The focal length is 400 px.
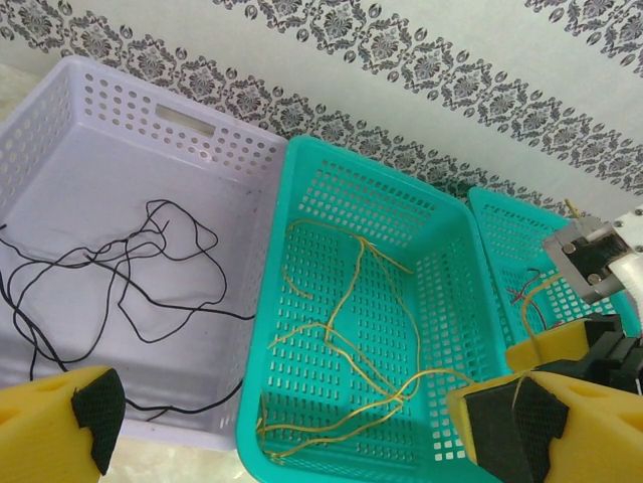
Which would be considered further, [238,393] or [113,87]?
[113,87]

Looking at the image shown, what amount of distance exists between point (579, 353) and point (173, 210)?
400 mm

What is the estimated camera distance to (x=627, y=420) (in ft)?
0.227

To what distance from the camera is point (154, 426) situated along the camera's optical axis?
25.6cm

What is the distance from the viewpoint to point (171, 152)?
48.3cm

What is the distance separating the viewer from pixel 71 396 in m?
0.077

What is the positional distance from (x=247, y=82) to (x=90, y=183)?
0.709 feet

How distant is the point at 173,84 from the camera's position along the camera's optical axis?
48.4 centimetres

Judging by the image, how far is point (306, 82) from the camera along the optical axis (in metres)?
0.483

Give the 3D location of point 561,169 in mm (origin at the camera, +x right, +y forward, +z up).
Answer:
(375, 596, 114)

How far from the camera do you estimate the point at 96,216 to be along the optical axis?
40.5 cm

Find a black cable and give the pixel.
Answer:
(132, 262)

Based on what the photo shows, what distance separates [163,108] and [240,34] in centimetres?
11.9

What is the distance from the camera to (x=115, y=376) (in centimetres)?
9.3

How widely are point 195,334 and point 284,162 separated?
19.5 centimetres

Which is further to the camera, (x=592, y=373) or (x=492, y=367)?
(x=492, y=367)

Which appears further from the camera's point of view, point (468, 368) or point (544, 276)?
point (544, 276)

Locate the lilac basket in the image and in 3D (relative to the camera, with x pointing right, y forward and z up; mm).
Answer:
[60,121], at (-272, 419, 132)

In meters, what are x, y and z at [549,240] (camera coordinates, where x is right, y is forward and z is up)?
(0.125, 0.209, 0.002)
